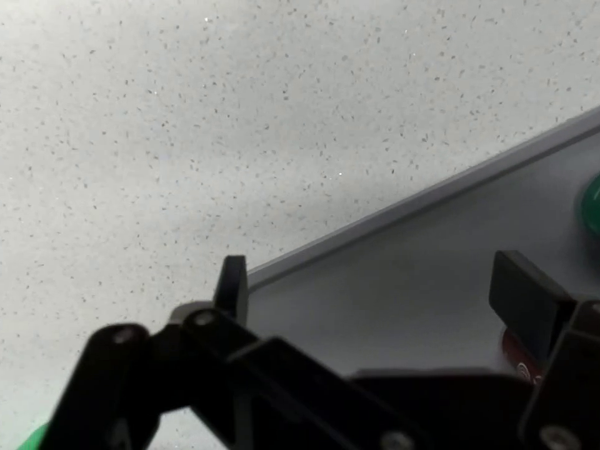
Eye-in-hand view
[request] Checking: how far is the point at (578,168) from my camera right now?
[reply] 320 millimetres.
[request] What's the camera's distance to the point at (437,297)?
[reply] 349 millimetres.
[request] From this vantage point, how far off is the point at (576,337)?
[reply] 97 millimetres.
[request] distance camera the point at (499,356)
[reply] 362 millimetres.
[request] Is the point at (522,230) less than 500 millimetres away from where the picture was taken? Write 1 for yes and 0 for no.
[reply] 1
